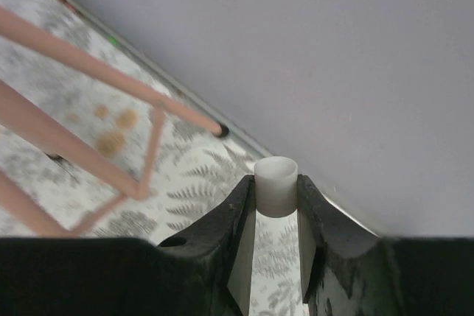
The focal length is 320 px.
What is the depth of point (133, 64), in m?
0.481
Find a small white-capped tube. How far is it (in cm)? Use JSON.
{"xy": [276, 169], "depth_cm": 13.9}
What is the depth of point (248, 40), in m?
0.327
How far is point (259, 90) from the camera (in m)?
0.381
